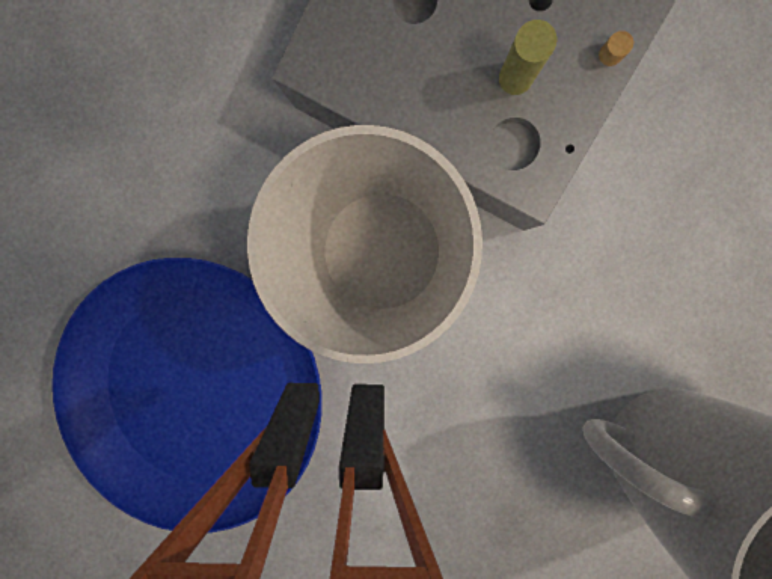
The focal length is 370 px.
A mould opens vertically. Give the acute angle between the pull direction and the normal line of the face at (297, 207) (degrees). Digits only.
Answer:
84
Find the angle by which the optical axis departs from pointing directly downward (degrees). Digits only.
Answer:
6
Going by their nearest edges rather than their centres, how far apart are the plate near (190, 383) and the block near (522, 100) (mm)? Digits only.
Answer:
98
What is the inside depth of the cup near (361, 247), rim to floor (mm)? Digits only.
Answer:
78
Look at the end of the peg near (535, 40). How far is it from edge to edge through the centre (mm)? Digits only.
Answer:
16
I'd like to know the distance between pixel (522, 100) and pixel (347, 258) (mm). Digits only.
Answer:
122
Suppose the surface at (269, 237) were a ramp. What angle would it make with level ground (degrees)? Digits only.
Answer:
85
